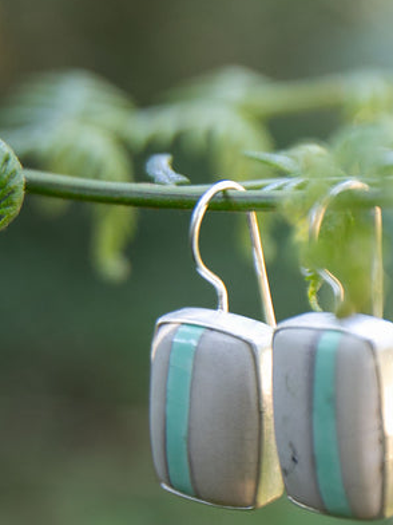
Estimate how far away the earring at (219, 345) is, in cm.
22.9
